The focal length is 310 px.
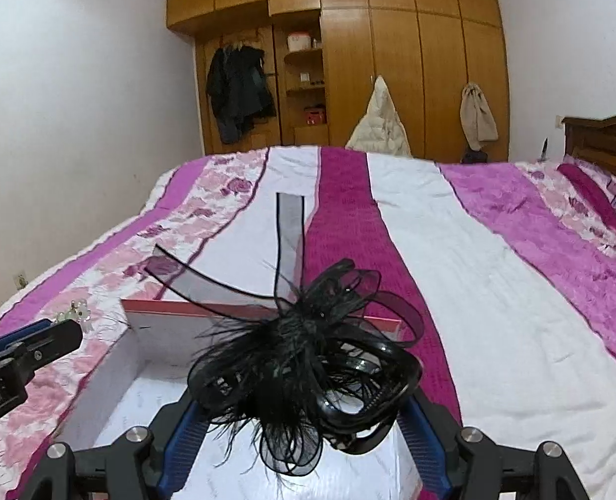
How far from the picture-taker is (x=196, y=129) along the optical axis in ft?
9.66

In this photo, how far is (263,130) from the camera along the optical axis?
293.4 cm

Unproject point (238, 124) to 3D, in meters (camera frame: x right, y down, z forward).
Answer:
(-0.686, -1.290, 2.851)

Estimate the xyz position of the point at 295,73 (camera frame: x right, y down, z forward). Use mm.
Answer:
(-108, -1775, 2662)

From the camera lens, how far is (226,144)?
3.07 m

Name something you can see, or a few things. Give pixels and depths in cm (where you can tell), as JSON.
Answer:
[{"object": "box", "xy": [281, 497], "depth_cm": 16.5}, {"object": "wardrobe", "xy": [351, 51], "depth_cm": 208.7}, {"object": "black feathered hair clip", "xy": [306, 352], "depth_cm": 8.9}, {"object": "bracelet", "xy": [75, 314]}]

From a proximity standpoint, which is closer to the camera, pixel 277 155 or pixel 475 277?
pixel 475 277

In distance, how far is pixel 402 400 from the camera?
8.0 cm

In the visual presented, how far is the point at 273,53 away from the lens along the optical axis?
2610 mm

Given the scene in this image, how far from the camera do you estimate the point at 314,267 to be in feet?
1.62

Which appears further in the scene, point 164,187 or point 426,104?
point 426,104

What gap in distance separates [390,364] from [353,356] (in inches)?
0.48

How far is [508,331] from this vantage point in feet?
1.04

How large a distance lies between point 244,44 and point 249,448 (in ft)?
11.13

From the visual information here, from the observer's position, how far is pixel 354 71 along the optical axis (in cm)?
215.8

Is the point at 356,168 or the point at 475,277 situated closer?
the point at 475,277

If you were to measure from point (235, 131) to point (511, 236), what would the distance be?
2818 mm

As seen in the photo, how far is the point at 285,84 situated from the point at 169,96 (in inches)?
44.31
